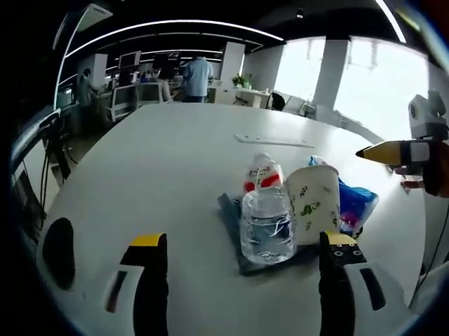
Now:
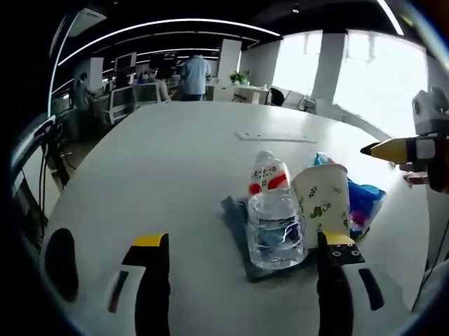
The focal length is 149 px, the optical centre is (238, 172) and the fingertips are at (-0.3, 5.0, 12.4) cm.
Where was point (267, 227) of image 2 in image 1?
[259, 222]
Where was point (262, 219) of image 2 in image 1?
[256, 217]
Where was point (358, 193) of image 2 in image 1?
[350, 195]
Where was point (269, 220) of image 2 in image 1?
[262, 218]
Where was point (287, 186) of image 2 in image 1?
[280, 185]
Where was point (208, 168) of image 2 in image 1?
[207, 167]
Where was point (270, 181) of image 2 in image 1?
[264, 180]
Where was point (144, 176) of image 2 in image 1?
[145, 173]
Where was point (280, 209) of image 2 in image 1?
[273, 206]
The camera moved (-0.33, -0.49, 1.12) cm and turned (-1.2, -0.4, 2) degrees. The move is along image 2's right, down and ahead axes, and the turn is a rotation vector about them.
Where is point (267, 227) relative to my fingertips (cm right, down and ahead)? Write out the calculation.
In image 1: (259, 222)
Lens distortion: small
Without the rotation = (259, 222) rotated by (1.2, 0.4, -2) degrees = (262, 218)
Shift in y = 218 - 227 = -9 px, too small to triangulate
Depth ~ 12.9 cm
Right of the camera ~ 2.7 cm
Down from the camera ~ 5.1 cm
From the fingertips = (right, down, depth) - fingertips = (2.7, 5.1, 12.9) - (-0.3, 5.0, 12.4) = (3.0, 0.1, 0.5) cm
Between the fingers? maybe
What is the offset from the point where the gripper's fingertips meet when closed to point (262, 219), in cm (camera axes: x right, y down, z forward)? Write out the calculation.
In image 1: (256, 217)
Lens distortion: small
Without the rotation = (256, 217) rotated by (1.2, 0.4, -2) degrees = (258, 213)
Shift in y = 213 - 219 = -6 px, too small to triangulate
Depth ~ 13.4 cm
Right of the camera ~ 2.3 cm
Down from the camera ~ 4.5 cm
From the fingertips = (right, down, depth) - fingertips = (2.3, 4.5, 13.4) - (-0.3, 5.0, 12.4) = (2.6, -0.5, 1.0) cm
Between the fingers? maybe
